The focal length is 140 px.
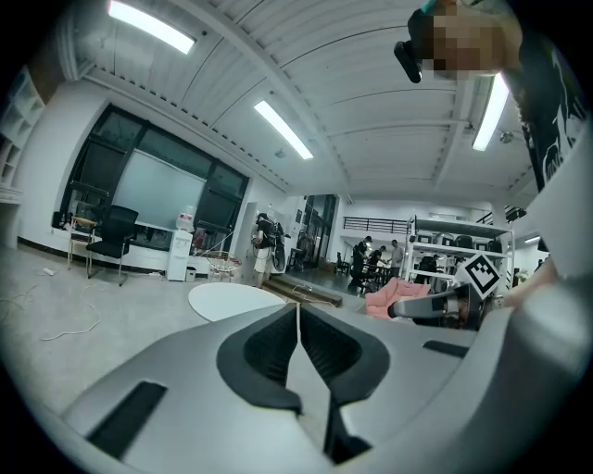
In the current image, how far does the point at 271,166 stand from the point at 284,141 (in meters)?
1.041

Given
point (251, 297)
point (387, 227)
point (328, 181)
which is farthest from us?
point (387, 227)

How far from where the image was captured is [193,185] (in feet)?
7.972

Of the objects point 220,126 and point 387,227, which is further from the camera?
point 387,227

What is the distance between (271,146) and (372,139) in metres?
1.910

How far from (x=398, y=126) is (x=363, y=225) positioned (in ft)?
13.468

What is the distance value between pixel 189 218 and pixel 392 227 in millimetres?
6045

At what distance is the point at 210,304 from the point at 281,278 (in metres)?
3.066

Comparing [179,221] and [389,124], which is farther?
[179,221]

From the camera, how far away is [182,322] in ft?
3.499

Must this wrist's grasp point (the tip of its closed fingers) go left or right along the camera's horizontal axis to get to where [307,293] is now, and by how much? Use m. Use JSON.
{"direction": "right", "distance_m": 0.216}

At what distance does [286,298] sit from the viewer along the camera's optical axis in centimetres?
262.2

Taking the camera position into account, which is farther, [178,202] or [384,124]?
[178,202]

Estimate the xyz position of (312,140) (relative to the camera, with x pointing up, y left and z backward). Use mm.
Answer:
(1685, -282, -2159)

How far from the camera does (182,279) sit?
6.270 feet

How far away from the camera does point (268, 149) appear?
2.652 metres

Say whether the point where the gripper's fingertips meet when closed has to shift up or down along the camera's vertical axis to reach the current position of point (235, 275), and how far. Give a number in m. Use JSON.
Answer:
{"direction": "down", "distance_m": 0.729}

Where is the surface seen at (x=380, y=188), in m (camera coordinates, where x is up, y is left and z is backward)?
(1.048, -1.825, -2.701)

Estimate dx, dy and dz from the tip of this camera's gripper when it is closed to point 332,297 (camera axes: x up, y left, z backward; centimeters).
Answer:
(-119.7, -71.4, -255.3)

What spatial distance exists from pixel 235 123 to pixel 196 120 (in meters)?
0.818

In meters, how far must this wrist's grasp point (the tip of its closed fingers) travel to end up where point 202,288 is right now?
0.756

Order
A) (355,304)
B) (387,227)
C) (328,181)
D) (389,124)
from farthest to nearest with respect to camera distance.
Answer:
1. (387,227)
2. (328,181)
3. (355,304)
4. (389,124)

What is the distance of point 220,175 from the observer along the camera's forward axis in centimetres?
291.8

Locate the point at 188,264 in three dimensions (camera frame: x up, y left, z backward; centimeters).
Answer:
(-52.9, 203.0, -222.6)

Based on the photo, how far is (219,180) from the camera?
2.901 m

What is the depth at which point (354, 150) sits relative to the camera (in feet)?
7.084

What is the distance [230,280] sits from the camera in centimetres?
251.7
